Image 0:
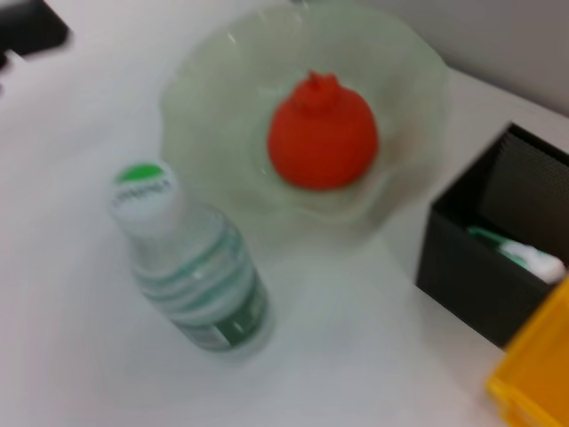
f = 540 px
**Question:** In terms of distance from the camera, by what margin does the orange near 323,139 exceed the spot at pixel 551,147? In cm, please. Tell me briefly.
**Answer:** I'd say 7.8 cm.

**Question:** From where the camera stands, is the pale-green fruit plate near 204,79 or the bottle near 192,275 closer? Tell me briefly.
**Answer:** Looks like the bottle.

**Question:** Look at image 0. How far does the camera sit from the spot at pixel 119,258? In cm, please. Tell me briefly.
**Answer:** Approximately 41.2 cm.

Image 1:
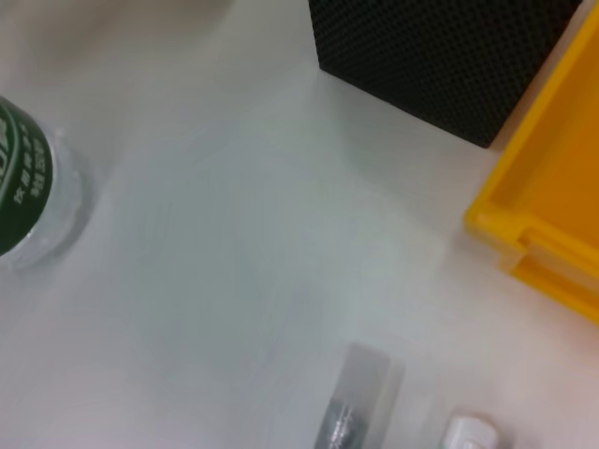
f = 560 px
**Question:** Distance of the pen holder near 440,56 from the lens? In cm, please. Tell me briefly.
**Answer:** It's roughly 16.2 cm from the lens.

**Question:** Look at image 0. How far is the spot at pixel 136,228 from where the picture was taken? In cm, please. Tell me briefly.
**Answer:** That's 22.6 cm.

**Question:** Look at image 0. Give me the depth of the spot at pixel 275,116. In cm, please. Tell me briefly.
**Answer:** Looks like 38.5 cm.

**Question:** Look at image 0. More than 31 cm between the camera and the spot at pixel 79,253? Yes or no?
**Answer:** Yes

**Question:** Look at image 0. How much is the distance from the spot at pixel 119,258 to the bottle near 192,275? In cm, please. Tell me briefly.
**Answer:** I'd say 17.2 cm.

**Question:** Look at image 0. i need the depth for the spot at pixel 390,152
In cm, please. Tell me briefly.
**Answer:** That's 41.5 cm.

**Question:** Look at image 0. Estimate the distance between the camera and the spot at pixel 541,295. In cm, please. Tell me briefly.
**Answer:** That's 26.1 cm.

